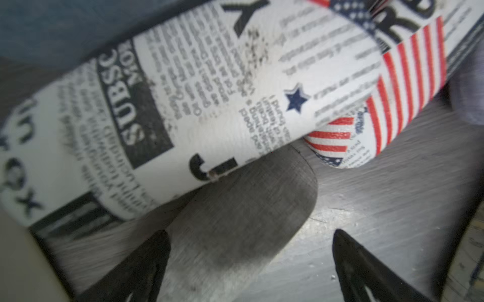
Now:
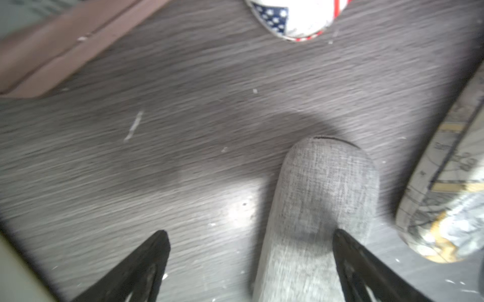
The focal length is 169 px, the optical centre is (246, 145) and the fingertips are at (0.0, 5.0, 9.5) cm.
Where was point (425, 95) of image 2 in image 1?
[453, 191]
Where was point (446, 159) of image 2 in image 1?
[482, 258]
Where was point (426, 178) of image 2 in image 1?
[466, 272]
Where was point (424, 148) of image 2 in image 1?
[459, 239]
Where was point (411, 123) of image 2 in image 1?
[443, 216]
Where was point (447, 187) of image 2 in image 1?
out of view
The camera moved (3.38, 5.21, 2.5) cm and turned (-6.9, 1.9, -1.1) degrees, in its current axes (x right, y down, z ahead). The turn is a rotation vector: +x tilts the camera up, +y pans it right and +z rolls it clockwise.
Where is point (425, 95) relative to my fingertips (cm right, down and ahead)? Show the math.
Same point in image 1: (453, 191)
Lens distortion: small
With the camera's turn undone = (453, 191) rotated by (6.9, -1.9, 1.1) degrees = (434, 172)
Shift in y = 172 − 95 = 77 px
Pixels from centre = 172 − 145 = 27 px
Depth = (focal length × move down − pixels from centre × move ahead) / shift = (169 × 5.21 − 27 × 2.5) / 77 = (880.49 − 67.5) / 77 = 812.99 / 77 = 10.6 cm
Right of the camera ≈ 11.2 cm
Down from the camera ≈ -2.9 cm
From the fingertips = (right, down, depth) − fingertips = (11.2, -2.9, 10.6) − (0.0, 5.0, 9.5) = (11.2, -7.9, 1.1) cm
Would closing now pinch that exact spot? no
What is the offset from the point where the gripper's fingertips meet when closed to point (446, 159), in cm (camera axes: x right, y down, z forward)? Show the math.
Same point in image 1: (482, 258)
Lens distortion: small, but non-square pixels can throw off triangulation
Estimated depth ≈ 10.0 cm
Right of the camera = (x − centre x) × depth / focal length = (446 − 246) × 10.0 / 169 = 11.8 cm
Down from the camera = (y − centre y) × depth / focal length = (159 − 145) × 10.0 / 169 = 0.8 cm
From the fingertips = (right, down, depth) − fingertips = (11.8, 0.8, 10.0) − (0.0, 5.0, 9.5) = (11.8, -4.2, 0.5) cm
Would closing now pinch that exact spot? no
